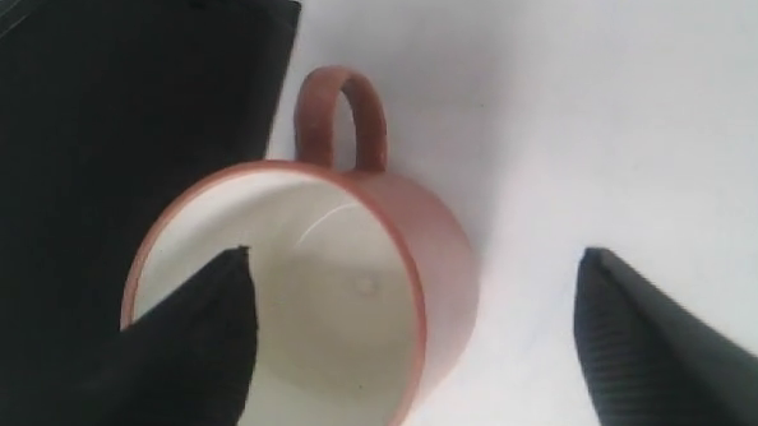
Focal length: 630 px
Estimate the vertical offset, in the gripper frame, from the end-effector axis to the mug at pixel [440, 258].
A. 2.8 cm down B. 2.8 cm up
A
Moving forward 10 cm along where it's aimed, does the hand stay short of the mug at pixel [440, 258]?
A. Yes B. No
B
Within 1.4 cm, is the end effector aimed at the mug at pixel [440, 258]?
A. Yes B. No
B
